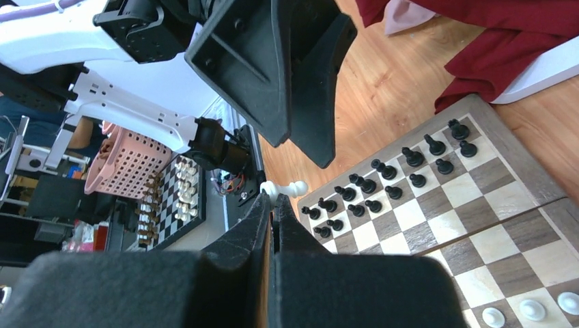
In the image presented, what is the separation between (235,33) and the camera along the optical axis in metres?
0.178

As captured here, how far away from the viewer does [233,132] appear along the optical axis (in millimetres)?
746

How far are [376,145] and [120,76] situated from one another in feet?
2.271

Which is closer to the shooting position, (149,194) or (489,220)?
(489,220)

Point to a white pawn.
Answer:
(287, 188)

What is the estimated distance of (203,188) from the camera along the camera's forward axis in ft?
2.425

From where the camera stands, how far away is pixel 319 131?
0.207m

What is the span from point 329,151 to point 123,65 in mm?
749

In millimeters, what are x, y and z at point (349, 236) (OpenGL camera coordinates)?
(83, -98, -385)

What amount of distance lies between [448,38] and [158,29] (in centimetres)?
38.3

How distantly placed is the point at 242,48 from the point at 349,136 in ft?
1.085

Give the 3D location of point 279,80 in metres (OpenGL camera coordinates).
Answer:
(-0.004, 0.045, -0.162)

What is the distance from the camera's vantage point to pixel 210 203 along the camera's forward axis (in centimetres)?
70.3

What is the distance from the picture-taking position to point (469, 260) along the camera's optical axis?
0.283 m

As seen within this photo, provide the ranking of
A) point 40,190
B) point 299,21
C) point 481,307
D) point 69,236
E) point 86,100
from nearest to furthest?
point 299,21 → point 481,307 → point 86,100 → point 40,190 → point 69,236

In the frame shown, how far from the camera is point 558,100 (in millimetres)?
300

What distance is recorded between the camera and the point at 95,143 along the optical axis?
4.886 feet

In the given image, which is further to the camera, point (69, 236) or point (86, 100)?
point (69, 236)
